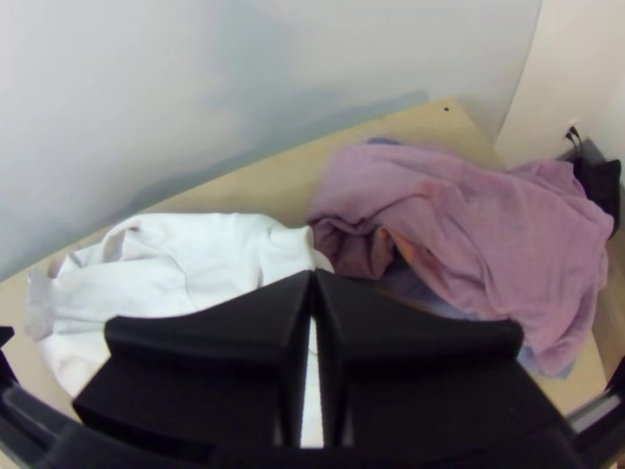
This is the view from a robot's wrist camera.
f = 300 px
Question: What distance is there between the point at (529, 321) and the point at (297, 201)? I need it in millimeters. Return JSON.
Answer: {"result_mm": 255}

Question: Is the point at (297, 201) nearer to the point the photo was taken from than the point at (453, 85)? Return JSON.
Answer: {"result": true}

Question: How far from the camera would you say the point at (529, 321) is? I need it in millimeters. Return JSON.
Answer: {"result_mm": 164}

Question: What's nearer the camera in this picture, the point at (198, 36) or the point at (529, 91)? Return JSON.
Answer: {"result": "point at (198, 36)"}

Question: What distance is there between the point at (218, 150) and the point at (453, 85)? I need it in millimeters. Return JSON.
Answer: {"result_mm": 408}

